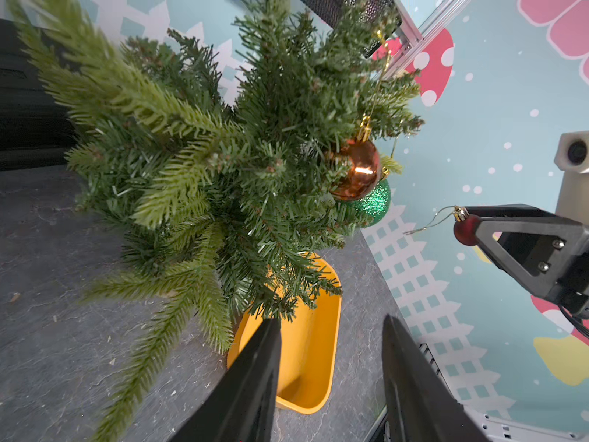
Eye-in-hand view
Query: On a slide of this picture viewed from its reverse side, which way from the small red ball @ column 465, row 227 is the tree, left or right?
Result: right
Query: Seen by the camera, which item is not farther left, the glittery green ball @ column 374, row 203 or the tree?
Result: the glittery green ball
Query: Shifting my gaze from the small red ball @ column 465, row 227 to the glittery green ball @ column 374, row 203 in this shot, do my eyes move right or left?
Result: left
